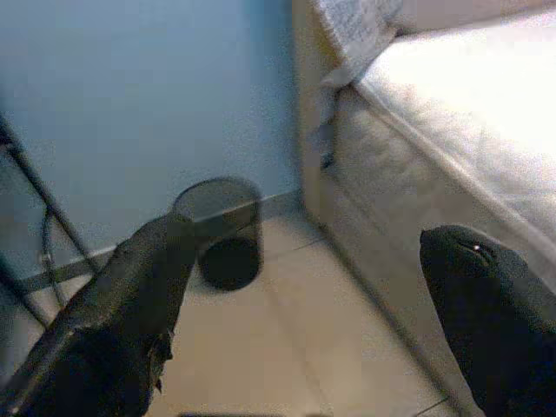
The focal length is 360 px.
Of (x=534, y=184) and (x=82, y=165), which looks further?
(x=82, y=165)

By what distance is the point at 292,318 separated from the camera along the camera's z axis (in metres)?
0.915

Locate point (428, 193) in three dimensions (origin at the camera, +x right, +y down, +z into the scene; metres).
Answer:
(0.262, -0.028, 0.636)

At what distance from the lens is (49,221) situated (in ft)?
2.755

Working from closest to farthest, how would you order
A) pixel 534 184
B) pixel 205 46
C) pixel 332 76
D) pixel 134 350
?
pixel 134 350
pixel 534 184
pixel 332 76
pixel 205 46

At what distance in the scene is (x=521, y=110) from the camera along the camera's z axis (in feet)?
1.939

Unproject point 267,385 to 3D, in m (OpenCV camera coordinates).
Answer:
(-0.034, 0.406, 0.817)

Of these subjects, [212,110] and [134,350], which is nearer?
[134,350]

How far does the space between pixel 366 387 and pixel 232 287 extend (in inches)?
16.52

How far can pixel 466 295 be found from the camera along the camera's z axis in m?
0.078

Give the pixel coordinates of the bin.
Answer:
(217, 229)

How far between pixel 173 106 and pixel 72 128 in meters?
0.245

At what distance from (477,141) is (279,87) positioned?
576 mm

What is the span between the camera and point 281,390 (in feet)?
2.654

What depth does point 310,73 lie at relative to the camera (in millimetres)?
835

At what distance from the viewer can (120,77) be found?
2.777 feet

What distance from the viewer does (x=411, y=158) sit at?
0.652 metres

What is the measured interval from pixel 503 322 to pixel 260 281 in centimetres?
96.0
